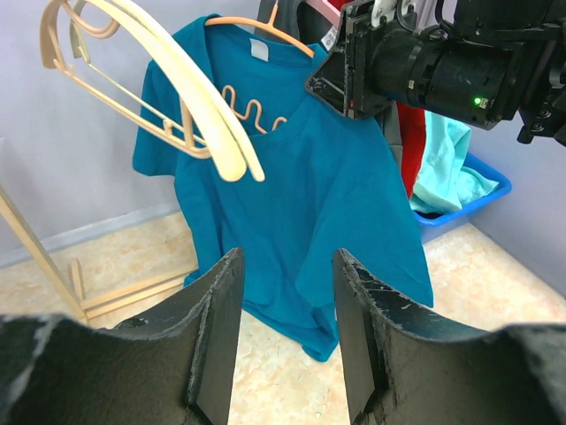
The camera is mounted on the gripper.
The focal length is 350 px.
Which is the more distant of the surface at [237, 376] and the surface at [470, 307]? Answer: The surface at [470, 307]
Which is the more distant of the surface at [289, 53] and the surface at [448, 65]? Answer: The surface at [289, 53]
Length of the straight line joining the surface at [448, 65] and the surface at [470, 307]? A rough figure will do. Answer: ~61 cm
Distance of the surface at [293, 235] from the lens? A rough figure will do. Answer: ~51 cm
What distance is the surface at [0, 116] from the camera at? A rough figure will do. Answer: ~57 cm
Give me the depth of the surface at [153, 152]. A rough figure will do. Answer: ~56 cm
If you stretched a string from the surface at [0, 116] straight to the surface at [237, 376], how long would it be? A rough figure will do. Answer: ~59 cm
